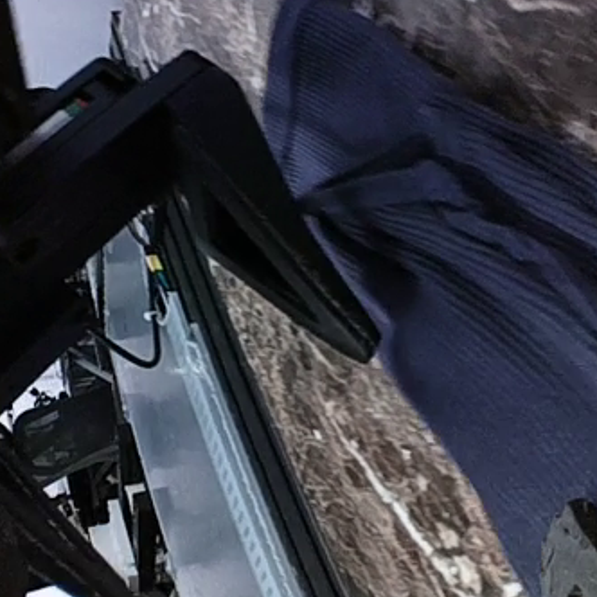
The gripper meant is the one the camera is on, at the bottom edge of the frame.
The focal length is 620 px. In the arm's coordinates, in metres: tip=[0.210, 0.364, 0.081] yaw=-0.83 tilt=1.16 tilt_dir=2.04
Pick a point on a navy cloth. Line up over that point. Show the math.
Navy cloth: at (581, 360)
Spot straight below the gripper: (561, 471)
Error right in the picture ≈ 0.002 m
Error up in the picture ≈ 0.027 m
Picture right, in the arm's axes = (cos(yaw), sin(yaw)) = (cos(-0.83), sin(-0.83)) = (0.675, -0.738)
Picture up, in the arm's axes = (-sin(yaw), cos(yaw)) = (0.738, 0.675)
Move = error right × picture right + error up × picture up = 0.002 × (0.675, -0.738) + 0.027 × (0.738, 0.675) = (0.021, 0.017) m
Goal = tip + move = (0.210, 0.364) + (0.021, 0.017) = (0.231, 0.381) m
Length of the move = √(0.021² + 0.017²) = 0.027 m
Lined up before the move (within 0.02 m)? 0.027 ≥ 0.02, so no
